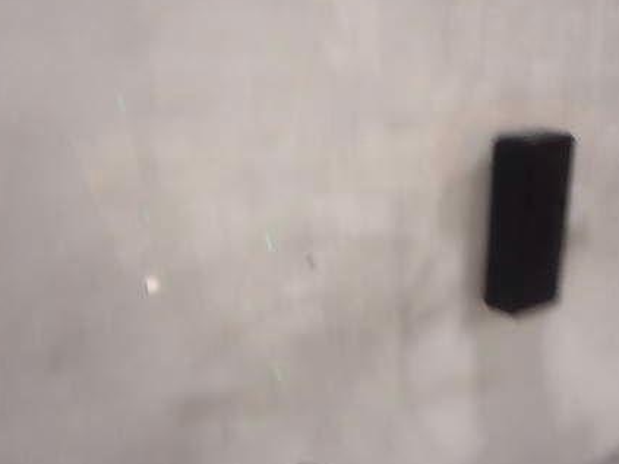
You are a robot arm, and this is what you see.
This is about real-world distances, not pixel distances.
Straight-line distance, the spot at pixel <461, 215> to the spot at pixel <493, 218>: 2.8cm.
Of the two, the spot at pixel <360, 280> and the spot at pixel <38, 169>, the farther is the spot at pixel <360, 280>.
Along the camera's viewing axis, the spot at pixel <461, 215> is 43.3cm out.
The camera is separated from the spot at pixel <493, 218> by 44.5cm.
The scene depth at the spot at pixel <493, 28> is 40.1cm.
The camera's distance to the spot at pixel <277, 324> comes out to 37.9cm.
